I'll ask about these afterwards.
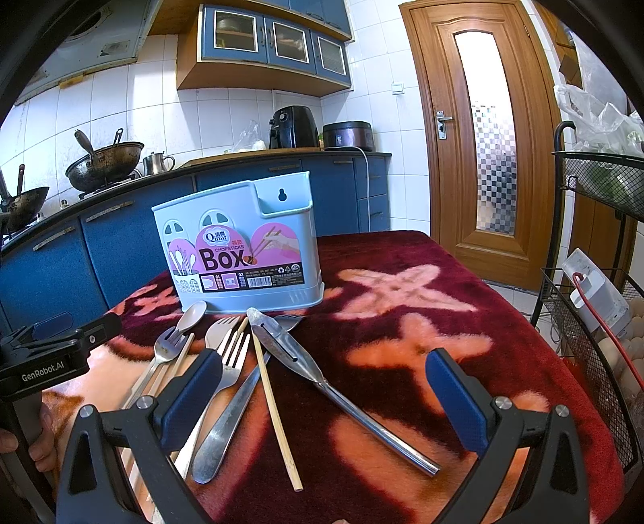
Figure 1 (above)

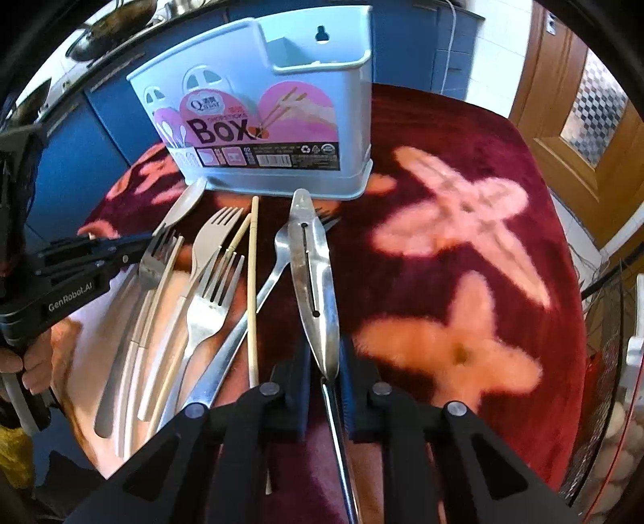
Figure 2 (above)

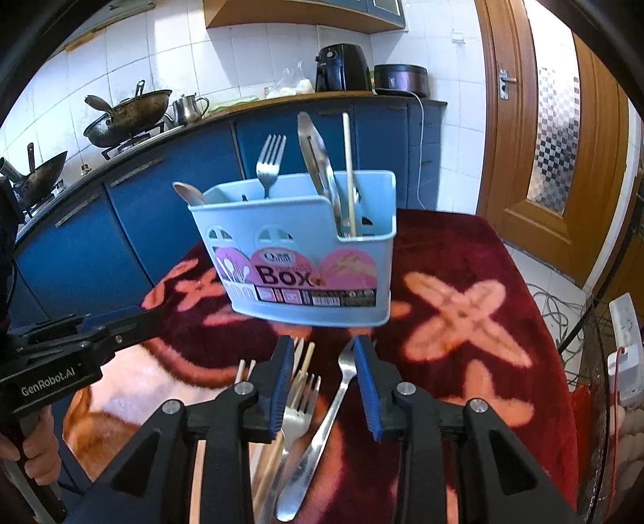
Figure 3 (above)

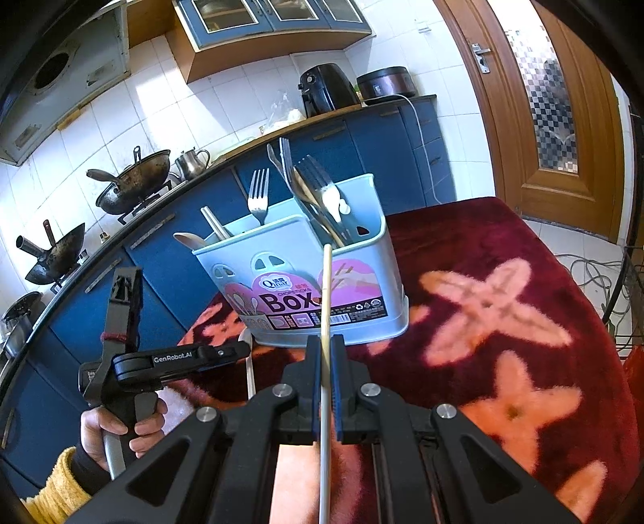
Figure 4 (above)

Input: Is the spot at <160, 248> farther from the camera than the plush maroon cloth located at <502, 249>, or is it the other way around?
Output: That would be the spot at <160, 248>.
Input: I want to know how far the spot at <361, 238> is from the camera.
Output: Looks like 9.4 in.
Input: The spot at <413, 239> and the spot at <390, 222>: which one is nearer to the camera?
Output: The spot at <413, 239> is closer to the camera.
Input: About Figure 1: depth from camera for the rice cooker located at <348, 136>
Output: Around 50.6 in.
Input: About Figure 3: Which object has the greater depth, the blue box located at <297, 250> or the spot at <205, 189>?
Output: It's the spot at <205, 189>.
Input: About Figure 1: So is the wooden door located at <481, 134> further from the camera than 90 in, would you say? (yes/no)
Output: no
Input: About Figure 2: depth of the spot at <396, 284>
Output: Maybe 5.4 in.
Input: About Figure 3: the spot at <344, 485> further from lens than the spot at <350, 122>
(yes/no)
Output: no
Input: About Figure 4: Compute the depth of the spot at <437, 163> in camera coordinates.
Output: It's about 47.1 in away.
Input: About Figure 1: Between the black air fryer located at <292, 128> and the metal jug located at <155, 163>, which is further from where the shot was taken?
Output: It would be the black air fryer.
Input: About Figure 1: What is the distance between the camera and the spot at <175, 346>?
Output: Roughly 7.5 in.
